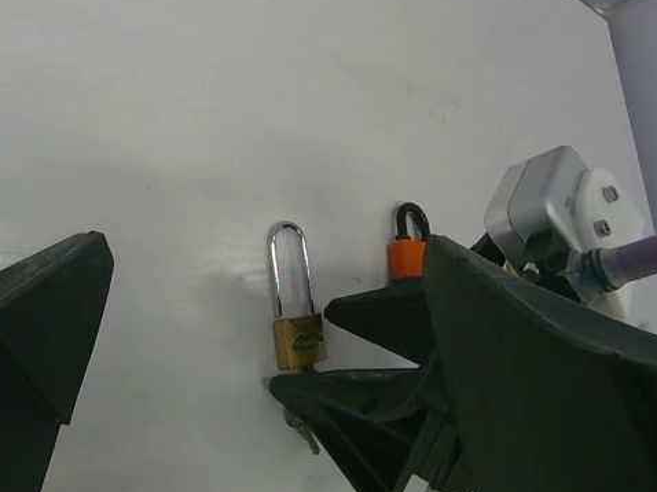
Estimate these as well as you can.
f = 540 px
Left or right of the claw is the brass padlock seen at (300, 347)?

right

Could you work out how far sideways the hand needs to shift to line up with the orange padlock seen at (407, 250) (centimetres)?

8.8 cm right

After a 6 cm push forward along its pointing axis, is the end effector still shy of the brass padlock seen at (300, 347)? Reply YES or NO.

NO

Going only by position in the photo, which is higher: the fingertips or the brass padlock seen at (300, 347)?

the fingertips

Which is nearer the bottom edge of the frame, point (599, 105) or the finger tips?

the finger tips

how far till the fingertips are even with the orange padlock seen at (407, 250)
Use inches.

4.4 in

